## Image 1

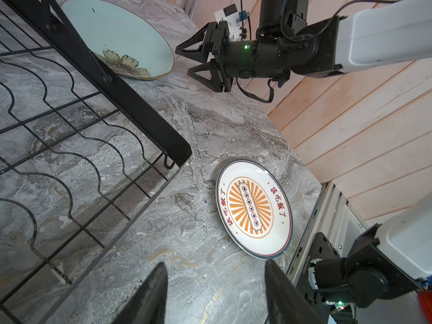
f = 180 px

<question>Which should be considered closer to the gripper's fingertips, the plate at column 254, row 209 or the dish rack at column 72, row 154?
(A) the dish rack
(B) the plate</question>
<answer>(A)</answer>
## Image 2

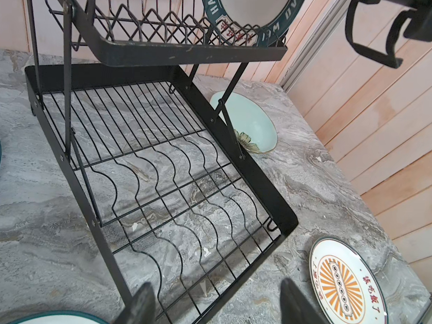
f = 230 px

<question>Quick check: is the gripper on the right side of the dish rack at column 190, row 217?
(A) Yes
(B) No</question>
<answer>(A)</answer>
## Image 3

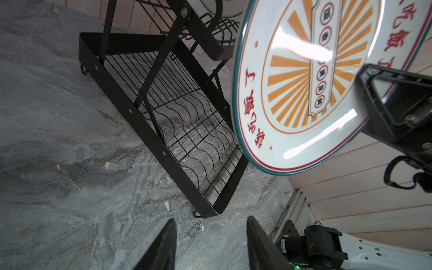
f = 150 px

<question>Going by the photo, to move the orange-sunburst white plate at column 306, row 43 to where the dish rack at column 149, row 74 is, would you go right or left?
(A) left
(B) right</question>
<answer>(A)</answer>
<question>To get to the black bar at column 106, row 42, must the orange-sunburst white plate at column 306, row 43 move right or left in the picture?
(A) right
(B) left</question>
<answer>(B)</answer>
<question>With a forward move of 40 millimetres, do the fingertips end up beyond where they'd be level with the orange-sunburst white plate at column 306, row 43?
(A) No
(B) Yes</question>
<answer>(A)</answer>
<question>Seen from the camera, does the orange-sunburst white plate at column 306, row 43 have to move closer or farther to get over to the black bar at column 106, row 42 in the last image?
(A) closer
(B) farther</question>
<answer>(B)</answer>
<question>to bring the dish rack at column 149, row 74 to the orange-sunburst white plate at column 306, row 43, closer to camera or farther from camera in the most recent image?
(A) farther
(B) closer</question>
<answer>(B)</answer>
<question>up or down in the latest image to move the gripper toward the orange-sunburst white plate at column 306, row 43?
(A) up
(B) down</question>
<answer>(A)</answer>
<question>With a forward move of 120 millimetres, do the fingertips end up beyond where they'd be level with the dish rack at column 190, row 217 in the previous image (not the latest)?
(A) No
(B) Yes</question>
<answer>(A)</answer>
